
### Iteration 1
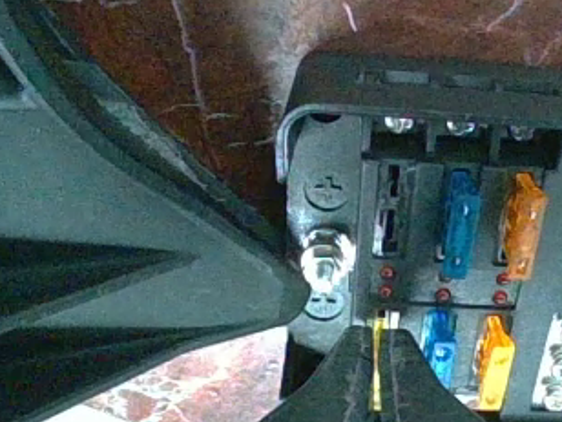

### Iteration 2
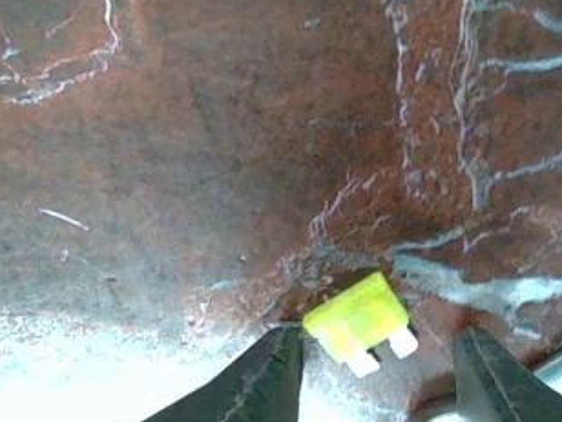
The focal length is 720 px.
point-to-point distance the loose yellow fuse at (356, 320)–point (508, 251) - 1.3 inches
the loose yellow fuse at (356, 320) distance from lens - 5.6 inches
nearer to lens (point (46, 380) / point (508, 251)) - point (508, 251)
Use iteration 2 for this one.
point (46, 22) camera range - 5.3 inches
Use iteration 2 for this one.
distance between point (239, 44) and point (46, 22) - 1.3 inches
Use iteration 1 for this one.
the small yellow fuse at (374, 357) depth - 4.9 inches
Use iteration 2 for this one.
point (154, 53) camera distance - 5.3 inches
